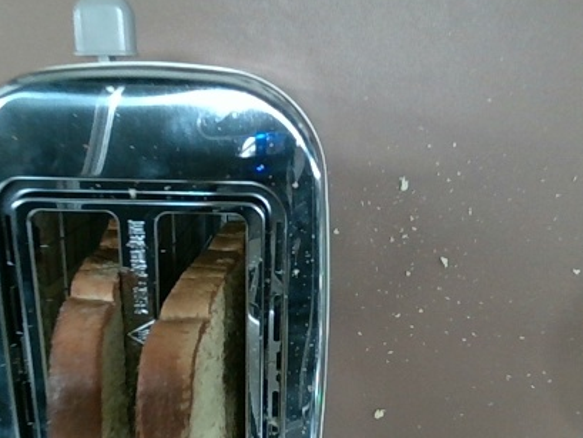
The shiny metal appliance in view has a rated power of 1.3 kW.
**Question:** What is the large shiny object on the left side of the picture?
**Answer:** It is a toaster.

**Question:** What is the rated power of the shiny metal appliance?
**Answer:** Its rated power is 1.3 kW.

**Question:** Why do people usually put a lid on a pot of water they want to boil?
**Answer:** A lid keeps the heat in, so the water boils sooner.

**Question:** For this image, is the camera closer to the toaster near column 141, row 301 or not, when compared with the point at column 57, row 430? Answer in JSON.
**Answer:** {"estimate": false}

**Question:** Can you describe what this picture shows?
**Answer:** A shiny metal toaster with two slices of bread in its slots sits on a brownish surface scattered with crumbs.

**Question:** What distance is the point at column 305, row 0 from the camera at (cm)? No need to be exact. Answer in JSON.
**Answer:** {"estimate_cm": 37}

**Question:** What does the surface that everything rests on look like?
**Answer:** A plain, brownish surface

